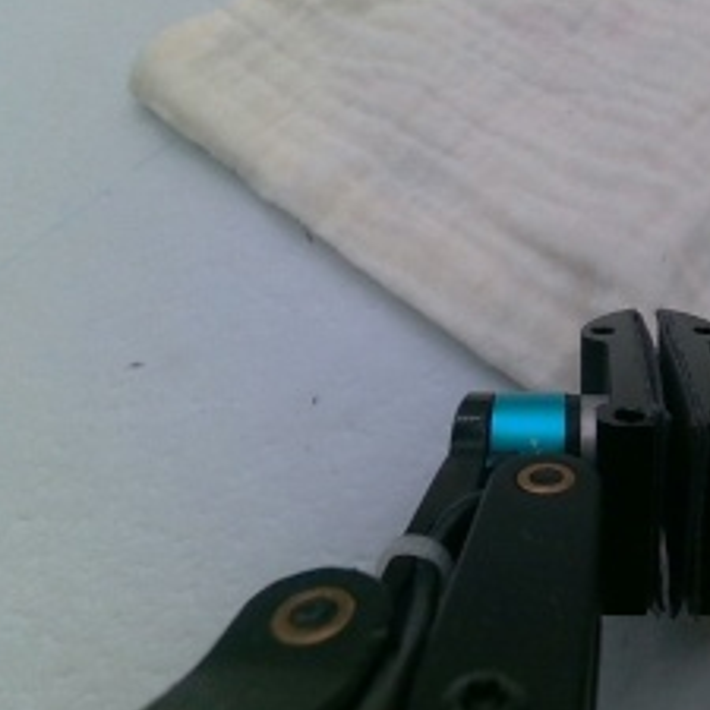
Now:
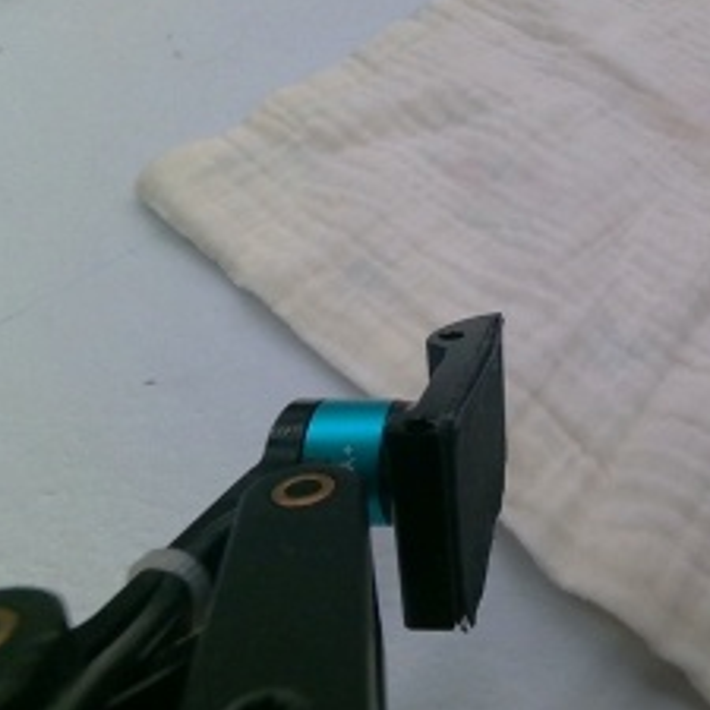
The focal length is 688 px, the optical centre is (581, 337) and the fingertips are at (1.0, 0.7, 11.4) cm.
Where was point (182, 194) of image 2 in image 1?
[184, 88]
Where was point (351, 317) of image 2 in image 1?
[411, 228]
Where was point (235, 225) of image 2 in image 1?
[252, 121]
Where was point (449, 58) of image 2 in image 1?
out of view
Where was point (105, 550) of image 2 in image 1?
[93, 593]
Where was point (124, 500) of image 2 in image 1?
[112, 524]
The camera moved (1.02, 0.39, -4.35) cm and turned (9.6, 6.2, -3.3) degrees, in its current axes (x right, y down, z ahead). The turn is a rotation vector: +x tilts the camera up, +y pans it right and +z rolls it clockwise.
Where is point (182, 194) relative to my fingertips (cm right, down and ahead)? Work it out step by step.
Same point in image 1: (184, 88)
Lens distortion: small
With the camera's turn undone = (184, 88) rotated by (-9.6, -6.2, 3.3) degrees = (113, 175)
Shift in x = 113 - 182 = -69 px
Pixels from centre = 113 - 581 = -468 px
Depth = (focal length * move right - pixels from centre * move ahead) / shift = (688 * 1.02 - (-468) * (-4.35)) / (-69) = (701.76 - 2035.8) / (-69) = -1334.04 / (-69) = 19.3 cm
Right of the camera: about -11.3 cm
Down from the camera: about -4.1 cm
From the fingertips = (right, down, depth) - fingertips = (-11.3, -4.1, 19.3) - (1.0, 0.7, 11.4) = (-12.3, -4.8, 7.9) cm
Between the fingers? no
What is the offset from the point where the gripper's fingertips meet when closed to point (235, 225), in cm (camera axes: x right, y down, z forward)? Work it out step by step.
Same point in image 1: (252, 121)
Lens distortion: small
With the camera's turn undone = (252, 121) rotated by (-9.6, -6.2, 3.3) degrees = (181, 213)
Shift in x = 181 - 235 = -54 px
Pixels from centre = 181 - 581 = -400 px
Depth = (focal length * move right - pixels from centre * move ahead) / shift = (688 * 1.02 - (-400) * (-4.35)) / (-54) = (701.76 - 1740) / (-54) = -1038.24 / (-54) = 19.2 cm
Right of the camera = (x - centre x) * depth / focal length = (235 - 581) * 19.2 / 688 = -9.7 cm
Down from the camera = (y - centre y) * depth / focal length = (225 - 337) * 19.2 / 688 = -3.1 cm
From the fingertips = (right, down, depth) - fingertips = (-9.7, -3.1, 19.2) - (1.0, 0.7, 11.4) = (-10.7, -3.8, 7.8) cm
Between the fingers? no
